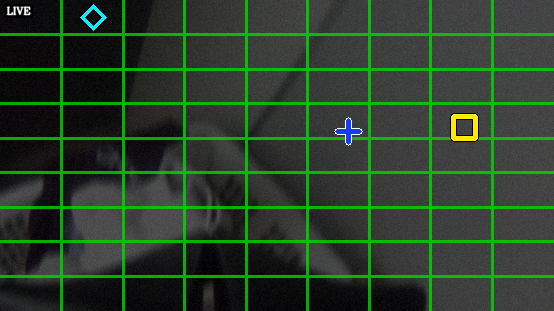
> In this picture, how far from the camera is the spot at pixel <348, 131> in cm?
62.6 cm
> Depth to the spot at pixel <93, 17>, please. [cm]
75.6 cm
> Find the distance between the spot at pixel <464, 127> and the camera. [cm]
46.8 cm
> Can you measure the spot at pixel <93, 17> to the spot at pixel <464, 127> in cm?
99.0 cm
